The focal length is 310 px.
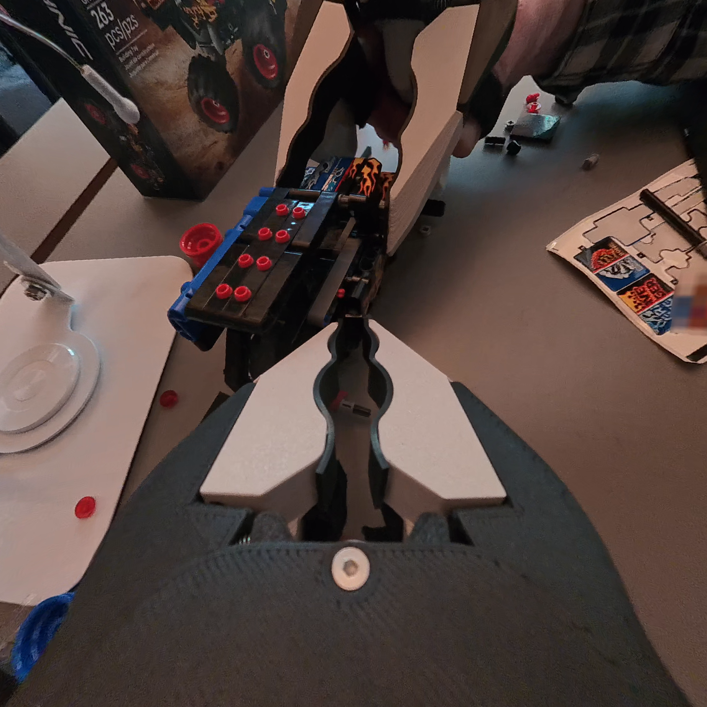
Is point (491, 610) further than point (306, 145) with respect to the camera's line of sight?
No

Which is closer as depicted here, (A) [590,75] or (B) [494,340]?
(B) [494,340]

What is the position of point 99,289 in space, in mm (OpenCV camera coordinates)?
(-201, -51, 244)

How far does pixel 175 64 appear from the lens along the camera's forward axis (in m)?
0.22

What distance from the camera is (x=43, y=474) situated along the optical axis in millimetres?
184

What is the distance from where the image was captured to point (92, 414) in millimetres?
197

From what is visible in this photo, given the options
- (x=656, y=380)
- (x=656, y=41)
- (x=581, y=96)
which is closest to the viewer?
(x=656, y=380)

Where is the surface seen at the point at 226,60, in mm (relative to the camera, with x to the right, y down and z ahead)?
(-106, -244, 258)

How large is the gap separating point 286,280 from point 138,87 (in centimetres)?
21.2

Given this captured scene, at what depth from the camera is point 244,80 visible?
0.919ft

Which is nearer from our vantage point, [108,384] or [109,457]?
[109,457]

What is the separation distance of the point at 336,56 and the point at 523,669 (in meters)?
0.22

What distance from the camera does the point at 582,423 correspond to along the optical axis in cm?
16.0

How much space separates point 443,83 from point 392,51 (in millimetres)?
57

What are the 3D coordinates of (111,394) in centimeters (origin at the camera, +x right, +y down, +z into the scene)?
(-15.8, 2.7, 20.2)

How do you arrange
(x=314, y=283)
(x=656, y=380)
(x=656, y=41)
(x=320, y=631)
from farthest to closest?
(x=656, y=41), (x=656, y=380), (x=314, y=283), (x=320, y=631)

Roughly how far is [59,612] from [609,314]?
325 millimetres

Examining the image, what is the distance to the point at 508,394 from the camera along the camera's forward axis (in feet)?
0.56

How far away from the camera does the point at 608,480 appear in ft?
0.49

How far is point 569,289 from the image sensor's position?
19.4 centimetres

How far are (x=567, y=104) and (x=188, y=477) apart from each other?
380 millimetres

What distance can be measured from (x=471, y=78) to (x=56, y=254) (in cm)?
34.7

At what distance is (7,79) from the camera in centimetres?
213.9
